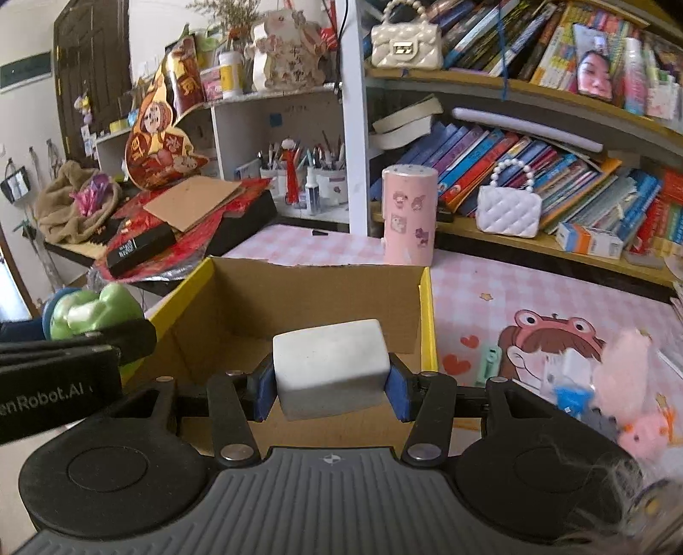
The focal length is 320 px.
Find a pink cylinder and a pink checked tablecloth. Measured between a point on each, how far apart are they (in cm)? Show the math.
Pink cylinder: pixel (410, 214), depth ~ 47.1 cm
Pink checked tablecloth: pixel (470, 290), depth ~ 47.0 cm
Offset in the image plane ~ 15.3 cm
Depth offset = 47.1 - 47.0 = 0.1 cm
Total distance = sqrt(offset in the image plane**2 + depth offset**2) = sqrt(15.3**2 + 0.1**2) = 15.3 cm
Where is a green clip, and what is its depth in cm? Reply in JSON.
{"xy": [489, 363], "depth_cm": 32.4}
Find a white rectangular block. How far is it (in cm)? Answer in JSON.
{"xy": [331, 367], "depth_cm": 12.1}
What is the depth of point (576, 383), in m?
0.25
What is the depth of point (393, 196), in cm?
47.2
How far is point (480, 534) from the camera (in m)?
0.03
